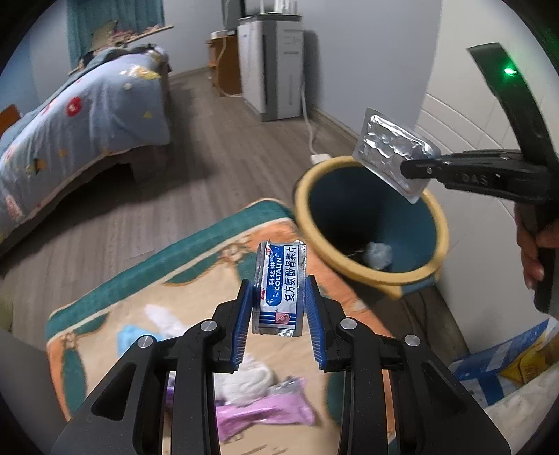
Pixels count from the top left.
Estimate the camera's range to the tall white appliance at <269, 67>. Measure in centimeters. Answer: 80.9 centimeters.
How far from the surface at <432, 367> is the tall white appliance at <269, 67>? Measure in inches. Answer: 44.4 inches.
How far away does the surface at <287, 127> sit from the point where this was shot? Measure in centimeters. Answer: 100.0 centimeters.
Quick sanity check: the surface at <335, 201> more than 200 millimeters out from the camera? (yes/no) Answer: Yes.
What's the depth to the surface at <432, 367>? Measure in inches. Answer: 1.9 inches.
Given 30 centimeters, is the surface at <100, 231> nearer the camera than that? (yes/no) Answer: No.
